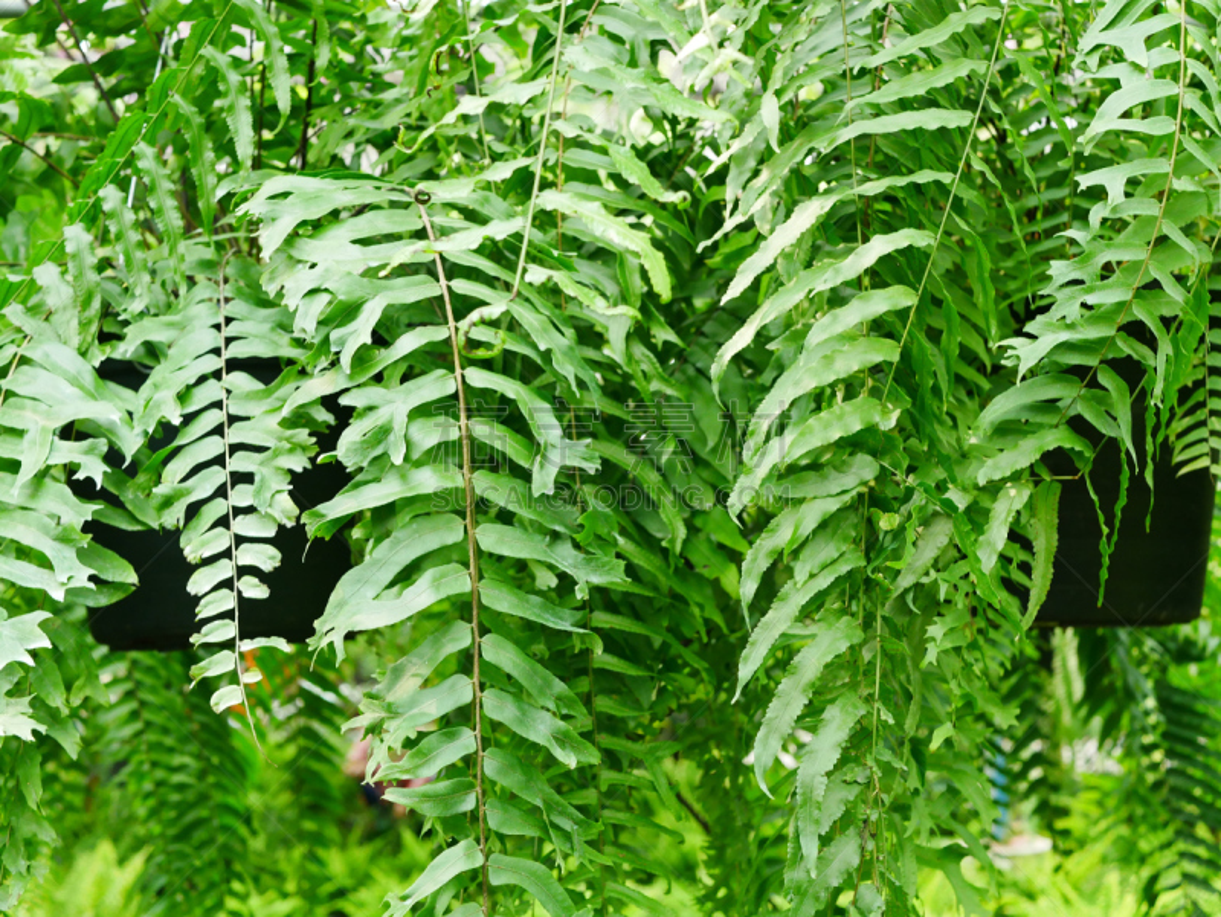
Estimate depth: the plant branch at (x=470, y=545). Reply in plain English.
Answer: Looking through the camera, the plant branch at (x=470, y=545) is about 66.9cm away.
